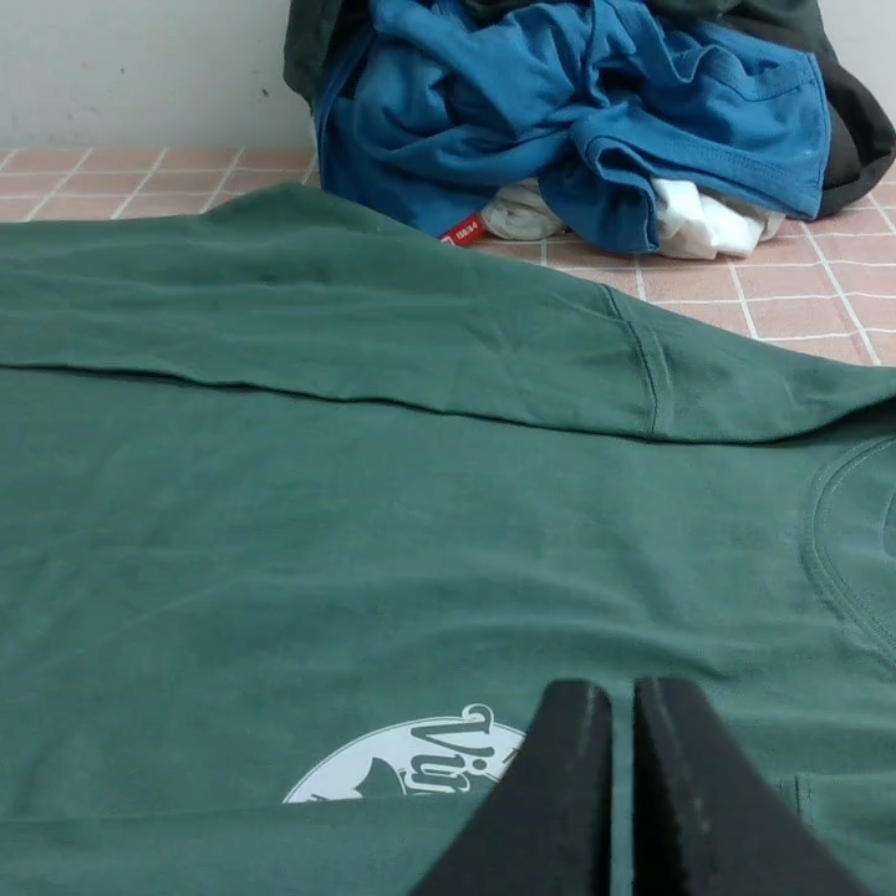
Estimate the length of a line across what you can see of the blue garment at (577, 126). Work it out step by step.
Real size ≈ 26.8 cm
Edges: (316, 126), (829, 126)
Size in pixels = 829 - 316 = 513 px
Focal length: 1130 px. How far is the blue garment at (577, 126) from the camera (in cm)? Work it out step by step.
Depth = focal length · real size / size in pixels = 1130 · 26.8 / 513 = 59.0 cm
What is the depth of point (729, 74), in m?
0.581
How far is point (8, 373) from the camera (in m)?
0.452
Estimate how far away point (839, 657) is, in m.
0.323
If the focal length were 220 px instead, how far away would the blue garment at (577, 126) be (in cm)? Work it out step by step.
Depth = focal length · real size / size in pixels = 220 · 26.8 / 513 = 11.5 cm
